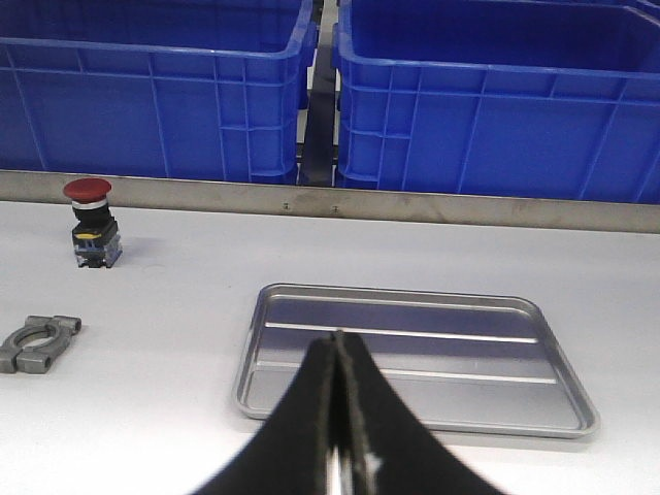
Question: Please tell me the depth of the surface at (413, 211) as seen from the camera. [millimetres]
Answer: About 583 millimetres from the camera.

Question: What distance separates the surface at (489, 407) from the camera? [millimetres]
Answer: 339 millimetres, roughly.

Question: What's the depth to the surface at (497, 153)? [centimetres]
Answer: Roughly 54.8 centimetres.

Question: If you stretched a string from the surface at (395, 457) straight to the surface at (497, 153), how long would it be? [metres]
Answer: Around 0.524 metres, point to point.

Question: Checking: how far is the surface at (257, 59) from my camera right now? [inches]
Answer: Maybe 19.4 inches.

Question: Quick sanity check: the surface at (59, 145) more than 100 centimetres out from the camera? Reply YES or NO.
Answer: NO

